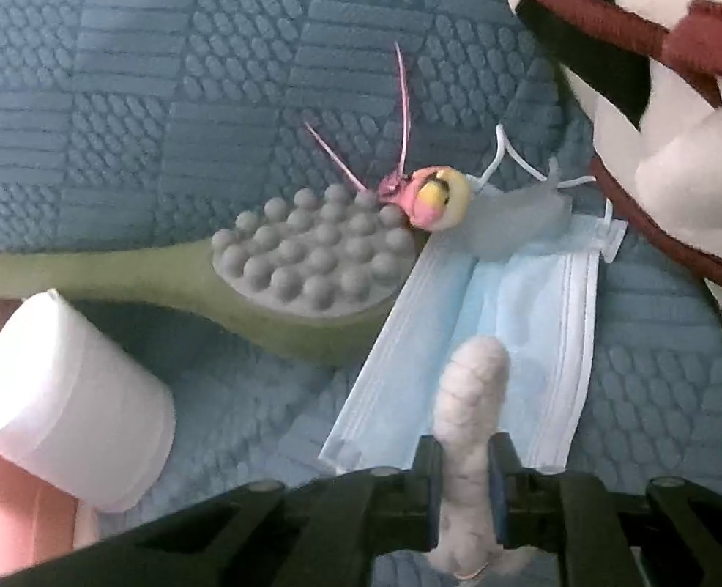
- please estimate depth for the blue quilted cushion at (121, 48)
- Around 24 centimeters.
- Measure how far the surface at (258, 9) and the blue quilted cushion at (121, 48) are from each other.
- Around 7 centimeters.
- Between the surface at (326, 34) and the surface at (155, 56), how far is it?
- Around 9 centimeters.
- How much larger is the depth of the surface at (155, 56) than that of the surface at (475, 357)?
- Around 11 centimeters.
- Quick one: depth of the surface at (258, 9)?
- Around 24 centimeters.
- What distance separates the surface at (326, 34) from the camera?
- Around 25 centimeters.
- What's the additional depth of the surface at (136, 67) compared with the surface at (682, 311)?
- Around 5 centimeters.
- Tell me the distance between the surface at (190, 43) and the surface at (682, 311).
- Around 26 centimeters.
